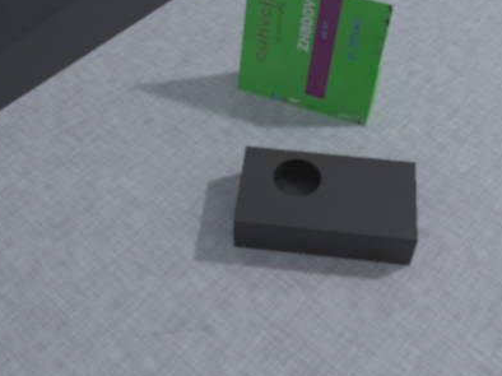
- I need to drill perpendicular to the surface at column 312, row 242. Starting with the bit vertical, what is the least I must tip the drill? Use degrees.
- around 90 deg
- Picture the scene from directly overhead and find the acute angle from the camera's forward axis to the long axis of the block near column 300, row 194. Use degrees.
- around 84 deg
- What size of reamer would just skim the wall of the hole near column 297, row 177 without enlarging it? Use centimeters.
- around 2.7 centimetres
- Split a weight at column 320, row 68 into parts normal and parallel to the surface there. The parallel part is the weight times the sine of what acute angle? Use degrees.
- around 76 deg
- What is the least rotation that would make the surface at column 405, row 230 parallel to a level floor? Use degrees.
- around 0 deg
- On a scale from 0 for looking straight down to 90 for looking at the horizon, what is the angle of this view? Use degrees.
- around 37 deg
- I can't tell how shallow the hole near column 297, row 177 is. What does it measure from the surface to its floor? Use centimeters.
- around 1.4 centimetres
